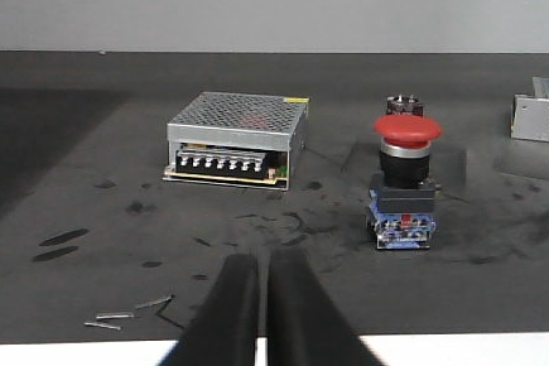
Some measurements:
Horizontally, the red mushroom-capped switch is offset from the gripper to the right.
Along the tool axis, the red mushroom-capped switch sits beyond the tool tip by 22.9 cm.
